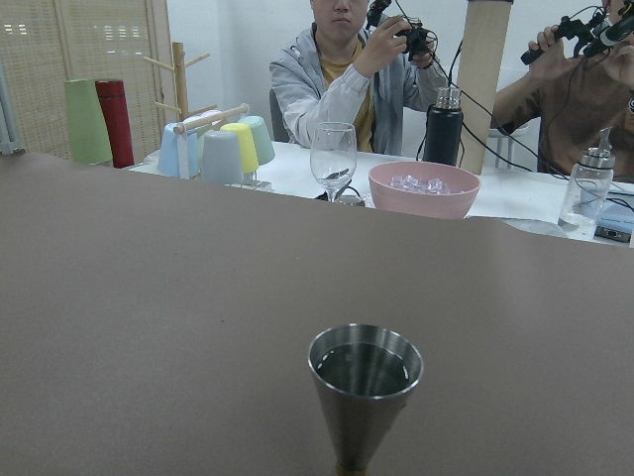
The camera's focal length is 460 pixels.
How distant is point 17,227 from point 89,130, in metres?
About 0.35 m.
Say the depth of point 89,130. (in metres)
Its depth is about 0.85 m.
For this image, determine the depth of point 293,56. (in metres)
I'd estimate 1.41 m.
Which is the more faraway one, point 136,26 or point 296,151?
Point 136,26 is further.
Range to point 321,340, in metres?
Its depth is about 0.20 m.
